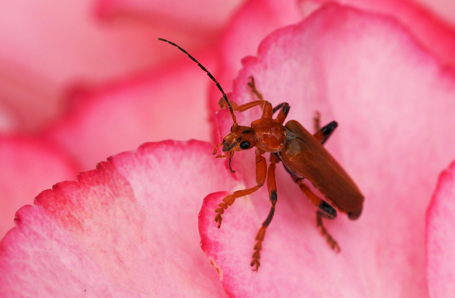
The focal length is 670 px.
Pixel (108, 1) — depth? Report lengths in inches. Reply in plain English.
In this image, the depth of pixel (108, 1) is roughly 2.3 in.
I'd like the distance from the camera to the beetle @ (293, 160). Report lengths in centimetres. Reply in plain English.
Along the camera's viewing axis, the beetle @ (293, 160) is 5.1 cm out.
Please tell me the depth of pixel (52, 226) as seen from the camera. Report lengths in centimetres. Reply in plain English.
Seen from the camera, pixel (52, 226) lies at a depth of 3.8 cm.
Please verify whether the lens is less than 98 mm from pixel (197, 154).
yes
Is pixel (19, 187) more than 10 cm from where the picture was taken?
no
